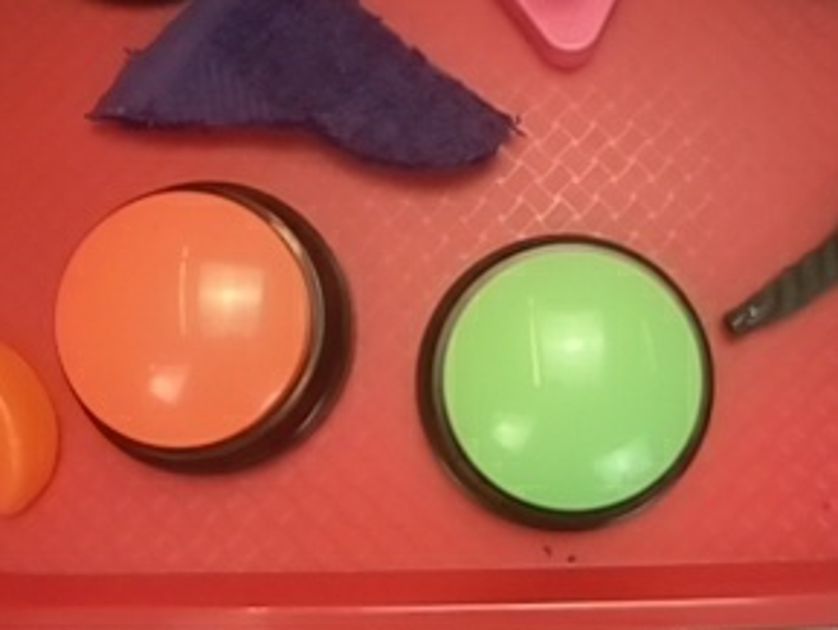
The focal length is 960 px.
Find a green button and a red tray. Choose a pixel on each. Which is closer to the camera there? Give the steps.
Green button: at (572, 378), depth ≈ 27.1 cm
Red tray: at (836, 512), depth ≈ 30.2 cm
Depths: 27.1 < 30.2
Closer to the camera: green button
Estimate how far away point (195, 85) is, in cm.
30.0
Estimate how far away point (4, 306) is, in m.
0.308
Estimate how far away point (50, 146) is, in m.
0.311
